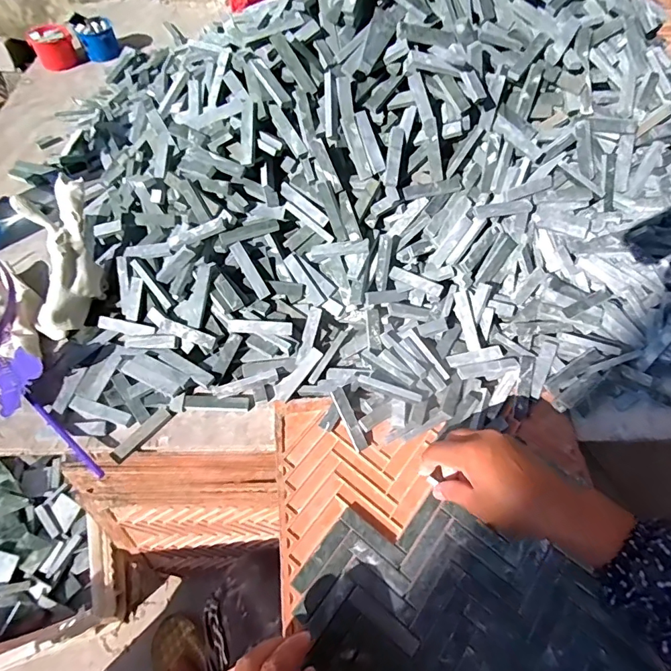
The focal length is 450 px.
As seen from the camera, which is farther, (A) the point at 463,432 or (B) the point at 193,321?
(B) the point at 193,321

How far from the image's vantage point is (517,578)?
14.96 inches

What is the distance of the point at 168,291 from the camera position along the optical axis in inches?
18.74

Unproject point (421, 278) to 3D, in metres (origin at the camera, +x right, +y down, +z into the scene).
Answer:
(0.091, -0.061, 0.475)

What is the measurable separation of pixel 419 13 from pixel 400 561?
50.7 centimetres

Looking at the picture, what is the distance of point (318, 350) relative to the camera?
46.4 centimetres

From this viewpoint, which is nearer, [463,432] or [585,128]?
[463,432]

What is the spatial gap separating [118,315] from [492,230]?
0.416 meters

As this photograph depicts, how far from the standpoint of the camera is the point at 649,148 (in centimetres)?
49.4

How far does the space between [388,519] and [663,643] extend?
0.663 ft

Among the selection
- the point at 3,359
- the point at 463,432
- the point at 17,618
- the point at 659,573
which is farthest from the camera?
the point at 17,618

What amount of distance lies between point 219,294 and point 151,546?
437 millimetres

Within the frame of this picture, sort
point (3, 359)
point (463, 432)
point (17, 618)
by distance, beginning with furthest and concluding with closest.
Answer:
point (17, 618) → point (3, 359) → point (463, 432)

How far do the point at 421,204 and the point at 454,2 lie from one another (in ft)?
0.623

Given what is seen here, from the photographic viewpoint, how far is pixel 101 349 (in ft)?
1.530

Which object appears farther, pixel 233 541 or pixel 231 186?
pixel 233 541

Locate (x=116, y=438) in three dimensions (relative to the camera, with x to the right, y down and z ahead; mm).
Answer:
(-208, 98, 427)

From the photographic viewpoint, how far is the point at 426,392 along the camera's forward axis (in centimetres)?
43.8

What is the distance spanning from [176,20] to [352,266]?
695mm

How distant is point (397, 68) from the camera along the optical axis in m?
0.444

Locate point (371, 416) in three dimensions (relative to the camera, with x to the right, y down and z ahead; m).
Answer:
(0.035, 0.078, 0.437)

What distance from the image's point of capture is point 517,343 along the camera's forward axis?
0.474 meters

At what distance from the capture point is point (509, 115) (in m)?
0.474
